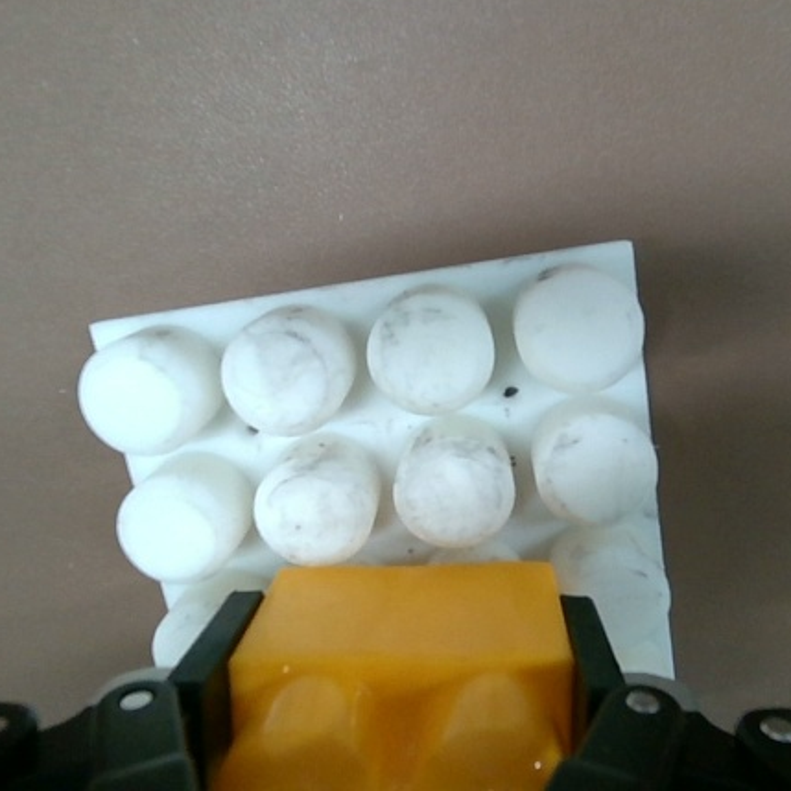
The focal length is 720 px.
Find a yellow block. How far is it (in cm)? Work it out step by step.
Location: (399, 679)
Edges: (231, 676), (570, 676)
Apparent size = 570 - 231 = 339 px
Real size ~ 5.8 cm
Depth = focal length * real size / apparent size = 720 * 5.8 / 339 = 12.3 cm
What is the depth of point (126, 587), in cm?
18.9
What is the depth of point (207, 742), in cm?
11.9
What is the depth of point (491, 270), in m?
0.167
